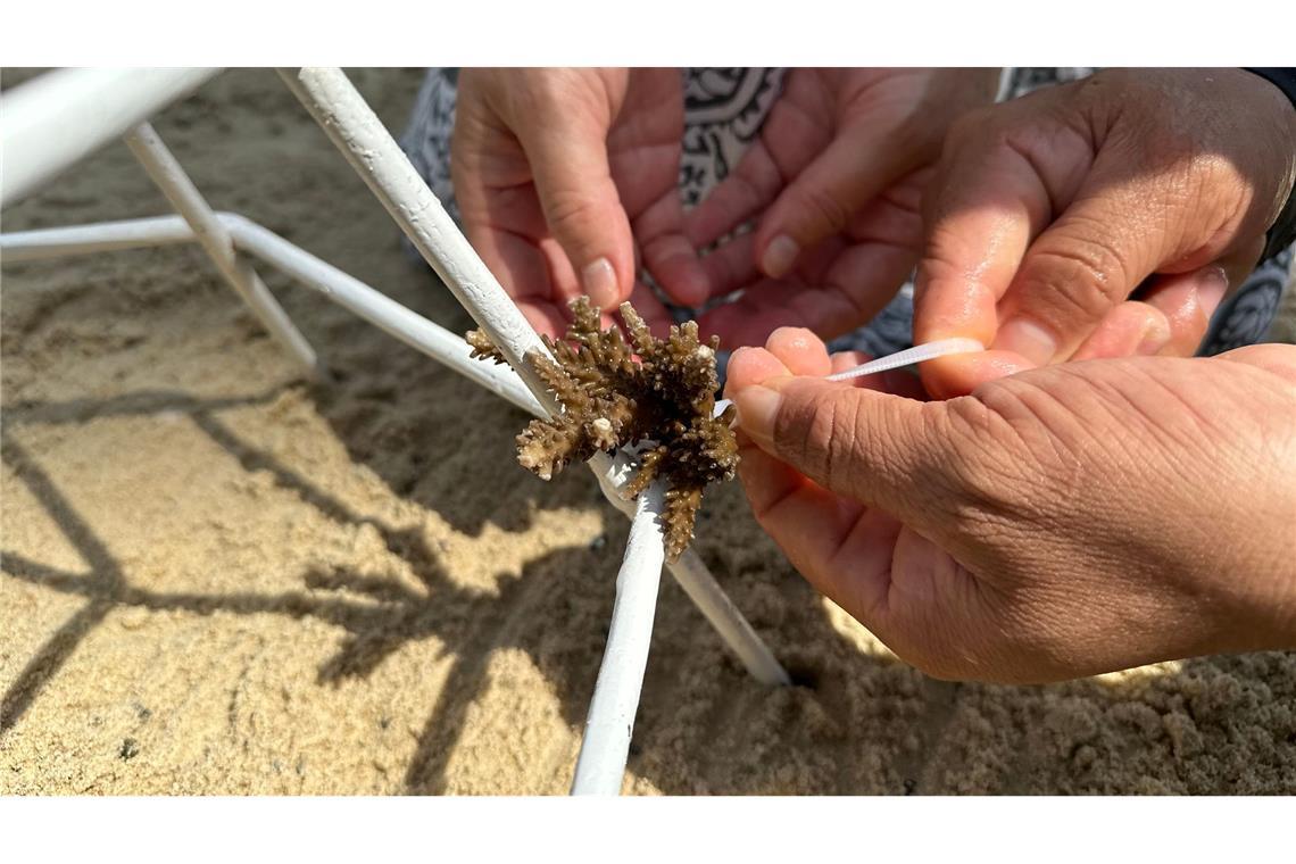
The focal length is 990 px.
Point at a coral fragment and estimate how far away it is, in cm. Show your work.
Location: (631, 408)
Edge pixels: (473, 331), (730, 479)
Apparent span = sqrt((730 - 473)^2 + (479 - 331)^2) = 297 px
Physical span ≈ 9.5 cm
Distance = focal length * physical span / apparent span = 990 * 9.5 / 297 = 31.7 cm
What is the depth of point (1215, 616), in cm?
29.8
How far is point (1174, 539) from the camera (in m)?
0.288
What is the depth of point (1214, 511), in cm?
28.4
